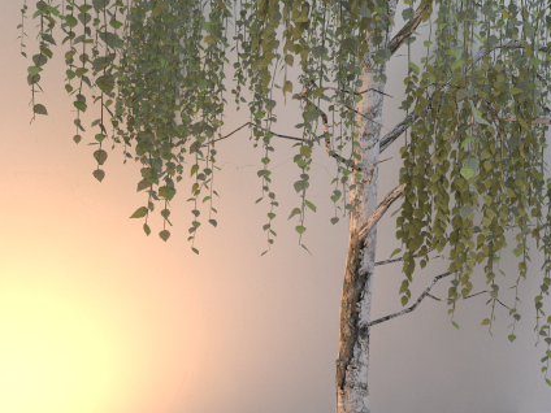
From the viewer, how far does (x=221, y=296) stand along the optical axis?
146 inches

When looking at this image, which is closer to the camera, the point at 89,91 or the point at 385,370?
the point at 89,91

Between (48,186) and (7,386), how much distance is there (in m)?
0.57

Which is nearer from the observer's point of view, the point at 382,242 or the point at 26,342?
the point at 26,342

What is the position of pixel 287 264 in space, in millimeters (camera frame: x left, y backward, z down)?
(-35, -3782, 187)

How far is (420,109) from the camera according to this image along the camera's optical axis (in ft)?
8.37

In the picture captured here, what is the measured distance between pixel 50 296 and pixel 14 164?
383 millimetres

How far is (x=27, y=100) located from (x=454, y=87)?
150 centimetres

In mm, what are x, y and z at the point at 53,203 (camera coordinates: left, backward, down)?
(593, -3592, 1)

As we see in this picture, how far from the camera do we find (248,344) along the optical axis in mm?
3739

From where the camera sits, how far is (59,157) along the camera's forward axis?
360cm

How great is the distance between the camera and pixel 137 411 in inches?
143

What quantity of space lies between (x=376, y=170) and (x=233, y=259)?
2.18ft

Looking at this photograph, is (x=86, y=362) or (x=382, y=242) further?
(x=382, y=242)

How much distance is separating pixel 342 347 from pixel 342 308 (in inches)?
4.4

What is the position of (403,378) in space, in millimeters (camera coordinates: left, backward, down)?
(-415, -3886, 592)

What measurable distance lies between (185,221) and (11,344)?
1.89 feet

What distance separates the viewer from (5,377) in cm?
354

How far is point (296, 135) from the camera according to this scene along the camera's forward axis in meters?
3.80

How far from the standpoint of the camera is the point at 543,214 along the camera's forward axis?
4069 mm

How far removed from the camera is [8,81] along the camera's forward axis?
3.57 m
